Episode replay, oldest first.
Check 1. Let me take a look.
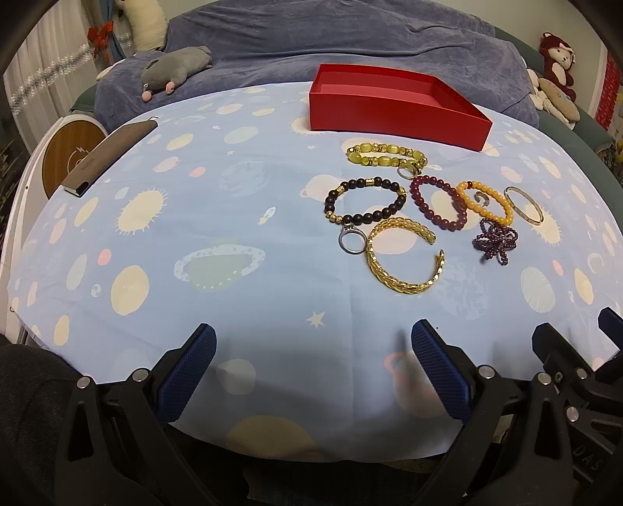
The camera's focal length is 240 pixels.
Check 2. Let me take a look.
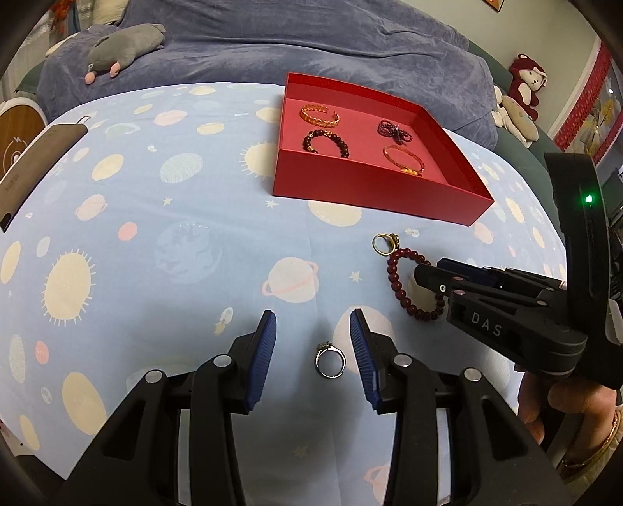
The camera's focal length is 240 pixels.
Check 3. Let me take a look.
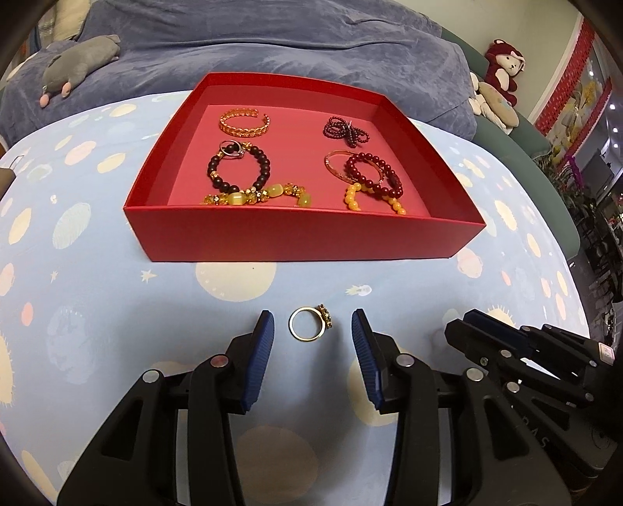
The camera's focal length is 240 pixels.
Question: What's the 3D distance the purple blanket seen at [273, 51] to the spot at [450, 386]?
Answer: about 98.7 centimetres

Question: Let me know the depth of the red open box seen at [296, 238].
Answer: about 13.1 centimetres

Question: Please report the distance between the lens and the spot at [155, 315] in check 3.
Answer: about 11.2 centimetres

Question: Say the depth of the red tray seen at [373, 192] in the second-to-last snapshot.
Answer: about 20.4 centimetres

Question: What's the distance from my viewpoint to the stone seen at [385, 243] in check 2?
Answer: about 20.4 centimetres

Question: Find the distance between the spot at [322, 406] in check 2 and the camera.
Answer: about 12.4 centimetres

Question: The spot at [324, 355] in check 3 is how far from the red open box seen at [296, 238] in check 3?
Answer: about 6.8 centimetres

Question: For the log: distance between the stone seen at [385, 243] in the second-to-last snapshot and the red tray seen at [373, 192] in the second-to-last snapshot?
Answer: about 4.6 centimetres

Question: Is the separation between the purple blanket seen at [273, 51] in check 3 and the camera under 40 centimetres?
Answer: no

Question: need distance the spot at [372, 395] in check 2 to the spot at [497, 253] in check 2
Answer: about 28.6 centimetres

